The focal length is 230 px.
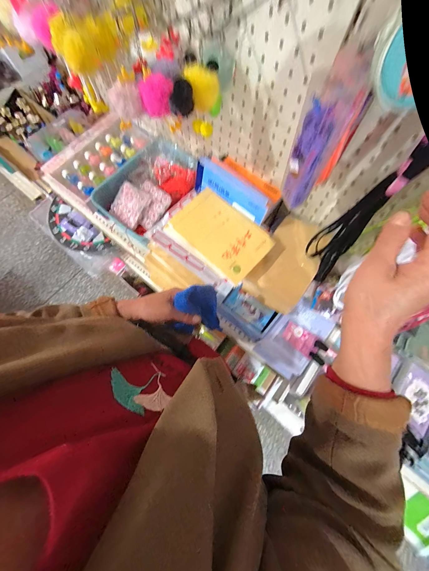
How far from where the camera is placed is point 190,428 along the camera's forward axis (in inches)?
7.10

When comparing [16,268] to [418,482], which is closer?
[418,482]

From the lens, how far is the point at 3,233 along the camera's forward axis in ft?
4.997

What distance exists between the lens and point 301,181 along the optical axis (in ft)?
0.979

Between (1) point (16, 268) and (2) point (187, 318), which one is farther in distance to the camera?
(1) point (16, 268)

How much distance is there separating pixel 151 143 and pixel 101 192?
198mm

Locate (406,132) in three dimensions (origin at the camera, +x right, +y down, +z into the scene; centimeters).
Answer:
(25.5, -20.4, 30.6)

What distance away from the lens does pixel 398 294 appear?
7.84 inches

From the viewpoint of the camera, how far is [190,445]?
17.1cm

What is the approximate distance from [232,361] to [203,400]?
0.501 meters

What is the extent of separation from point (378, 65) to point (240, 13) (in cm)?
28.8

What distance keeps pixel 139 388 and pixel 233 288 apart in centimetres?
33.8

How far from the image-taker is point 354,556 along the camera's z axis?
0.196 metres

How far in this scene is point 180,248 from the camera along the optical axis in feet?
1.741

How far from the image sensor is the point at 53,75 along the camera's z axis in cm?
69.4

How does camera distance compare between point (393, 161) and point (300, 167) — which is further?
point (393, 161)

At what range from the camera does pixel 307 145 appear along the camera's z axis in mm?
260

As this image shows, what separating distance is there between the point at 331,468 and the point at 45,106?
3.583ft

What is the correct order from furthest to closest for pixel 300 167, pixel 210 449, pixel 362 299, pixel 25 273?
pixel 25 273 > pixel 300 167 > pixel 362 299 > pixel 210 449

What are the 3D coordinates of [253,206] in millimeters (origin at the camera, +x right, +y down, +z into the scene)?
(80, -164, 475)

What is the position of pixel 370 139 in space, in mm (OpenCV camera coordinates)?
(229, -215, 337)

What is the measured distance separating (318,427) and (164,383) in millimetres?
176

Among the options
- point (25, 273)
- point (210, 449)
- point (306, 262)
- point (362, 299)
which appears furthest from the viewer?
point (25, 273)
